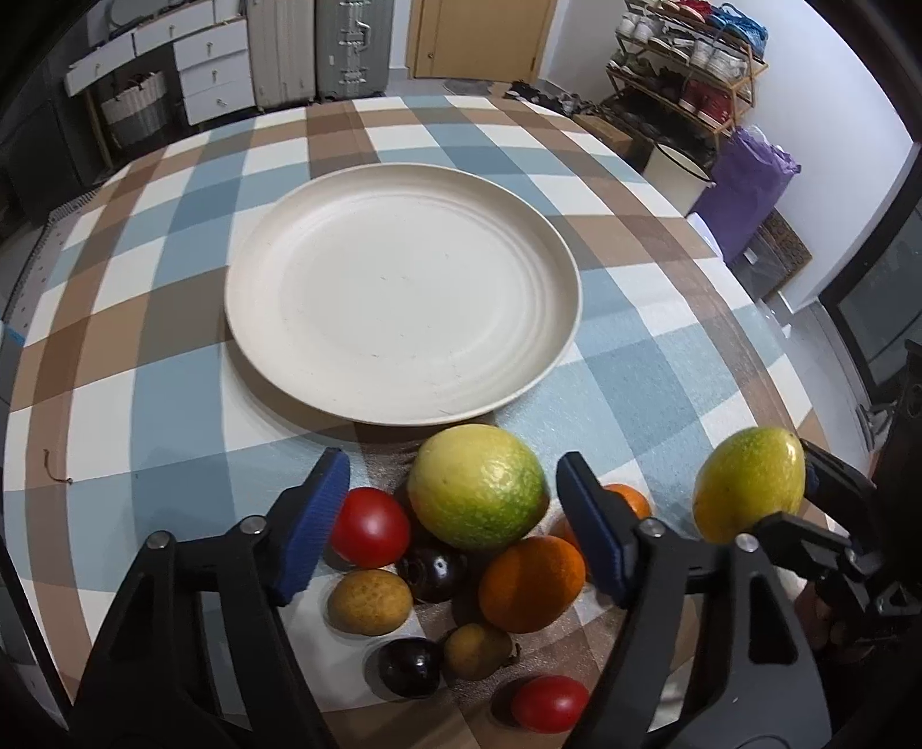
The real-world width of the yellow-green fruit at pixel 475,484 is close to 0.046 metres.
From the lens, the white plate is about 0.197 metres away.
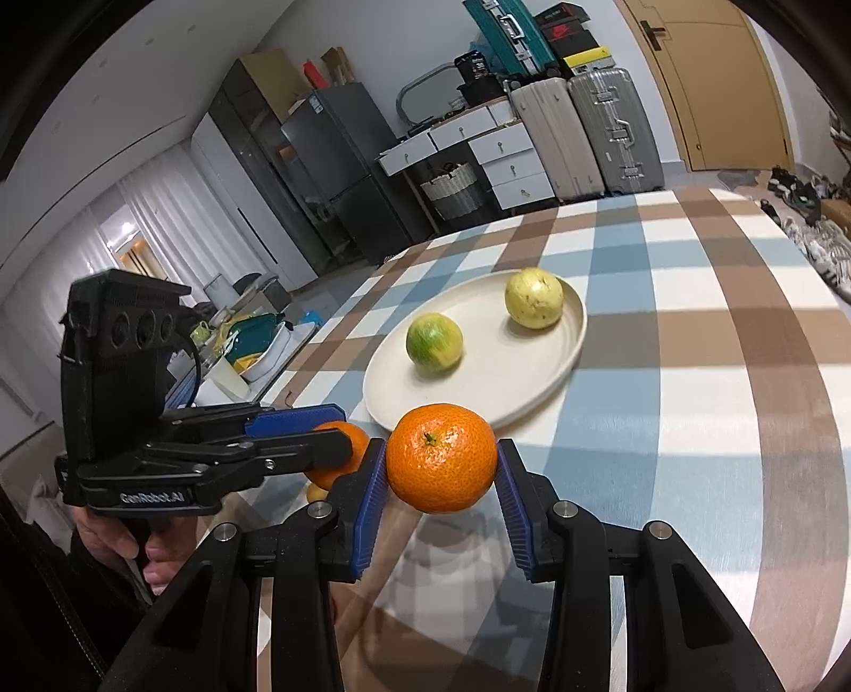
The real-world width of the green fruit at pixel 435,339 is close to 0.047 metres.
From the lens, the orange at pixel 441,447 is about 0.104 metres away.
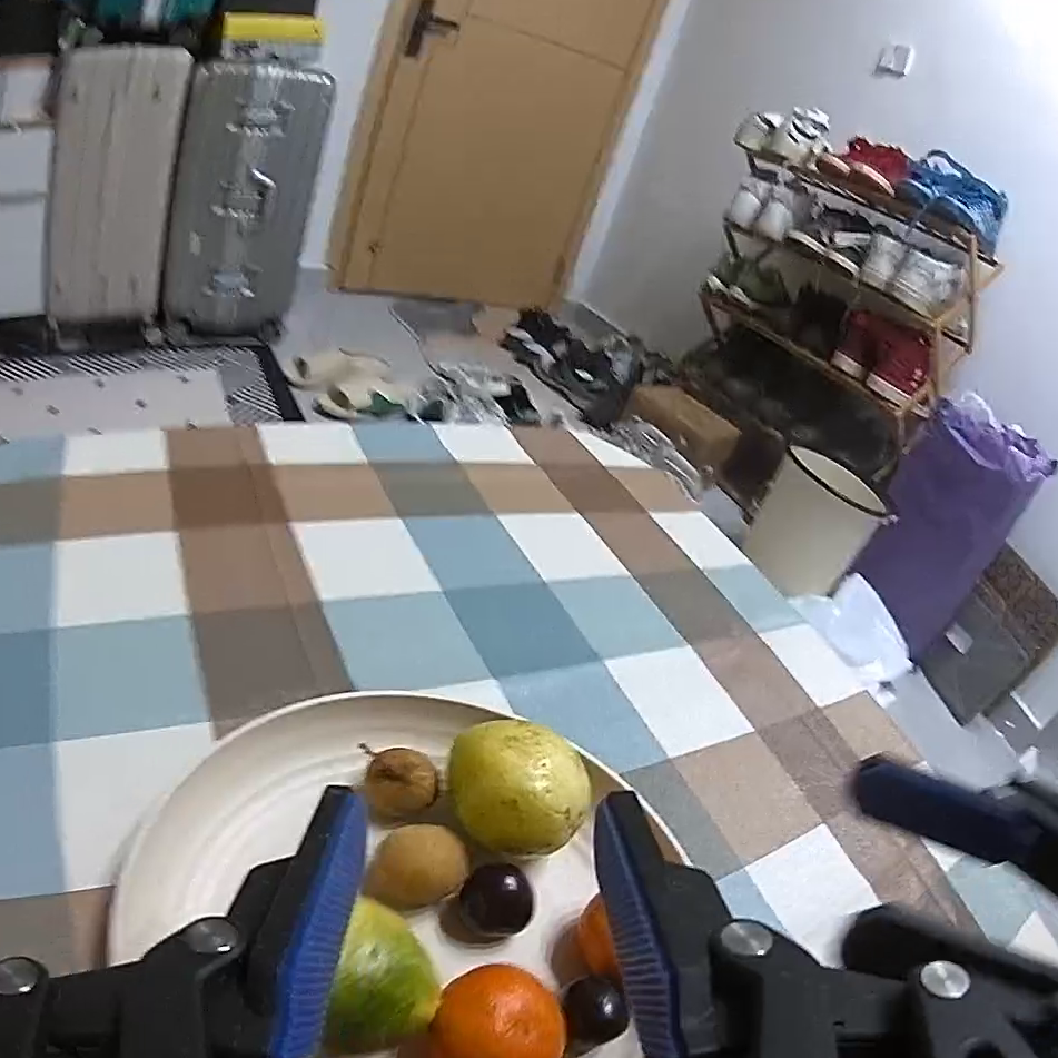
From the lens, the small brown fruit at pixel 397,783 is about 0.233 metres away.
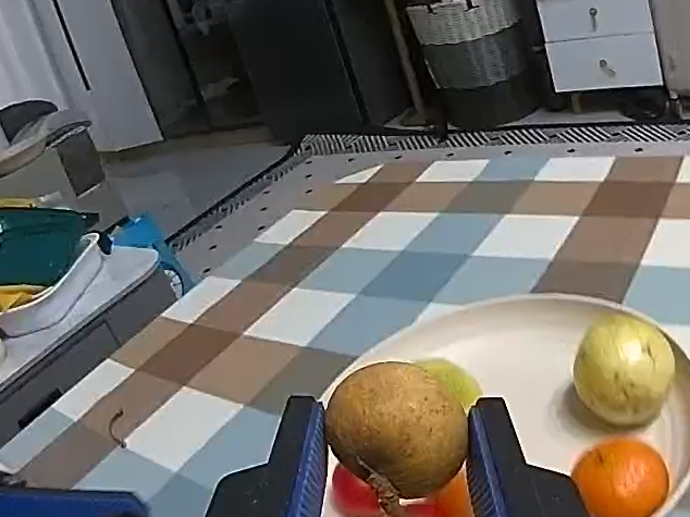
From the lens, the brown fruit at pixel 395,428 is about 0.114 metres away.
